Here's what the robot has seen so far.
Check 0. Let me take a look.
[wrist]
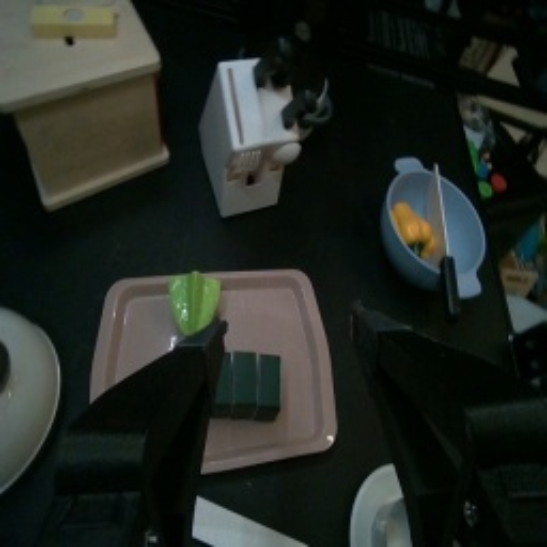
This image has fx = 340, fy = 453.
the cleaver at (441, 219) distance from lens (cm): 37.8
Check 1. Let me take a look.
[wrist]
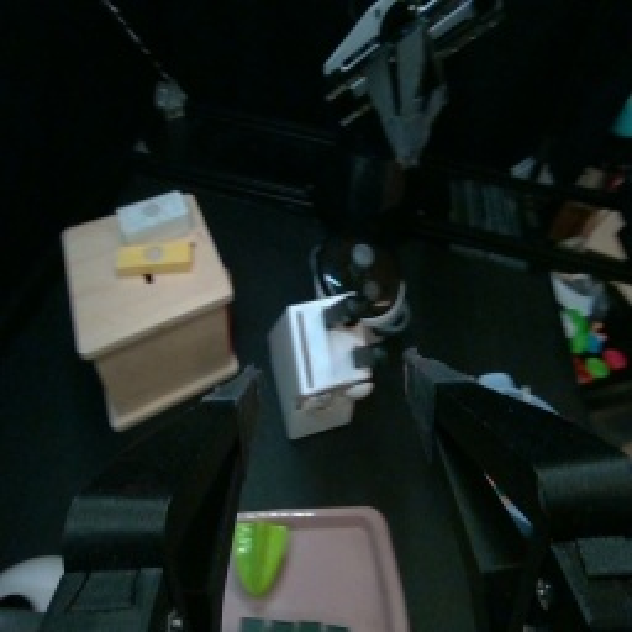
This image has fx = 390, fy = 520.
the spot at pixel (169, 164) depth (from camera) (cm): 66.3
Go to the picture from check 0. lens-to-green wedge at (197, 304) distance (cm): 30.8
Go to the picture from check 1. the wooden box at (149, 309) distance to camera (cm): 38.2
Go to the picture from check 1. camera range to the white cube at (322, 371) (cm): 35.9
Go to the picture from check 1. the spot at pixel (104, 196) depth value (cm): 61.5
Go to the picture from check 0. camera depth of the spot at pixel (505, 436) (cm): 7.2
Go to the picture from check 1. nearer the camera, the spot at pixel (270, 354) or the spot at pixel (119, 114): spot at pixel (270, 354)
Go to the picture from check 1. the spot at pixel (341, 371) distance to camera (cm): 36.0
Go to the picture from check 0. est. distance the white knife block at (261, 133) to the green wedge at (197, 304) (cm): 13.5
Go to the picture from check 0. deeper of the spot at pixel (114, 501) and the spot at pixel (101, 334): spot at pixel (101, 334)
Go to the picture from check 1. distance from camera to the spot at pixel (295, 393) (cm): 37.6
